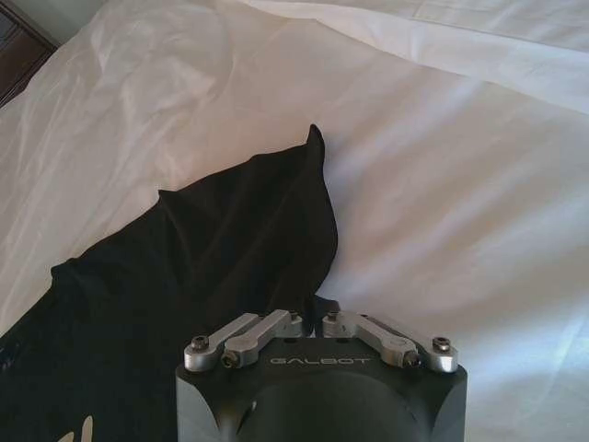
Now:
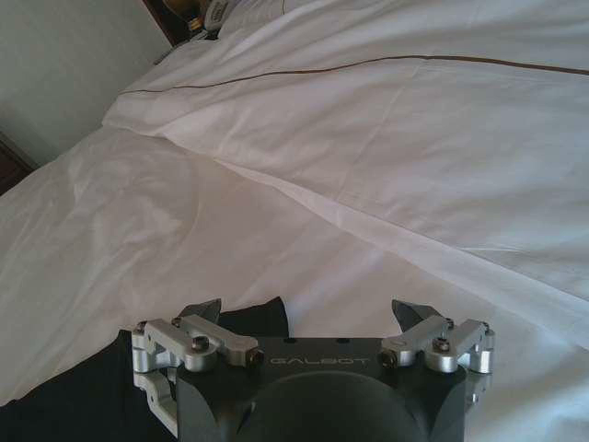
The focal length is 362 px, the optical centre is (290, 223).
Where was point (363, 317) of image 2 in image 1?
[446, 166]
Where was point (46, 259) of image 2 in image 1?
[81, 133]
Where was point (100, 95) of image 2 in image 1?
out of view
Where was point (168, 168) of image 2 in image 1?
[196, 23]
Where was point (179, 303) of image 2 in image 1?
[220, 165]
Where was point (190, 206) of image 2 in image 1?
[223, 61]
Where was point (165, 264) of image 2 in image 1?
[201, 126]
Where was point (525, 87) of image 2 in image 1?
out of view
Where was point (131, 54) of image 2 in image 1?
out of view
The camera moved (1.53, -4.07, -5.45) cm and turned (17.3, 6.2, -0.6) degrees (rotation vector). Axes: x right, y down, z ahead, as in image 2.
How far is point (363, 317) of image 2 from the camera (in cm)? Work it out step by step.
Same point in image 1: (446, 166)
Lens distortion: small
Corrected for the turn = (446, 166) rotated by (-17.3, -6.2, 0.6) degrees = (401, 278)
Disparity in y = 278 - 317 = -39 px
Pixels from centre = 278 - 223 = 55 px
Depth = (focal length * move down - pixels from centre * move ahead) / disparity = (362 * (-4.07) - 55 * (-5.45)) / (-39) = (-1473.34 - (-299.75)) / (-39) = -1173.59 / (-39) = 30.1 cm
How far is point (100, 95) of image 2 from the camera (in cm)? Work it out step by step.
Same point in image 1: out of view, so can't triangulate
Depth ~ 294.9 cm
